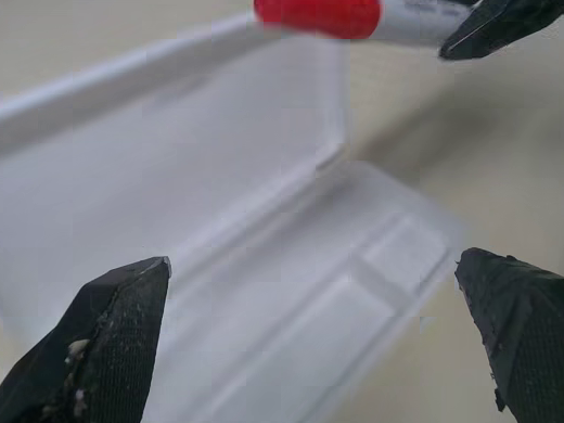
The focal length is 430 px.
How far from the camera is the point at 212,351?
7.76 inches

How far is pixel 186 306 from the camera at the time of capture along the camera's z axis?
0.211 metres

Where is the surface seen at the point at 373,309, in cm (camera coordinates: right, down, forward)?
(4.8, 5.1, 22.1)

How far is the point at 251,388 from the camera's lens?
0.187 meters

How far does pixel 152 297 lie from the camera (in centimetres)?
9.1

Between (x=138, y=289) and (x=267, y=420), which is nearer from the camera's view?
(x=138, y=289)

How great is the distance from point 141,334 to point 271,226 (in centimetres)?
17.1

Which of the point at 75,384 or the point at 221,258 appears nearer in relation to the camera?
the point at 75,384

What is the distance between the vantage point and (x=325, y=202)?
0.268 meters

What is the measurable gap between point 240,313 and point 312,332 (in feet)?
0.122

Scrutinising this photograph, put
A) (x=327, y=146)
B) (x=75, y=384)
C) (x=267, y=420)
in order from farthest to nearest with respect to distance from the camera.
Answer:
(x=327, y=146) → (x=267, y=420) → (x=75, y=384)

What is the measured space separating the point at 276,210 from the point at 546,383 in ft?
0.649

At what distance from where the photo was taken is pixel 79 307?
0.070 m

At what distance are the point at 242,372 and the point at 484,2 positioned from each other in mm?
176

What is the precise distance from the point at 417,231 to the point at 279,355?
11.7 centimetres

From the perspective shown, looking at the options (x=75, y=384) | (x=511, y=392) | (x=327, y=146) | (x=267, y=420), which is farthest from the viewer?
(x=327, y=146)

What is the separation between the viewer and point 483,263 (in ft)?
0.307

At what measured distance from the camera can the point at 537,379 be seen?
0.071m

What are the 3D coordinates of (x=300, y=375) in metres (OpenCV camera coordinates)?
(0.009, 0.076, 0.194)

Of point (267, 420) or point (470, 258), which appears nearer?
point (470, 258)

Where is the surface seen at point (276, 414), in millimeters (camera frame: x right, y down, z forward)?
(-3, 88, 181)

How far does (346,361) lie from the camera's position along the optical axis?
200 millimetres

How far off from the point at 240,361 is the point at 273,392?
0.068ft
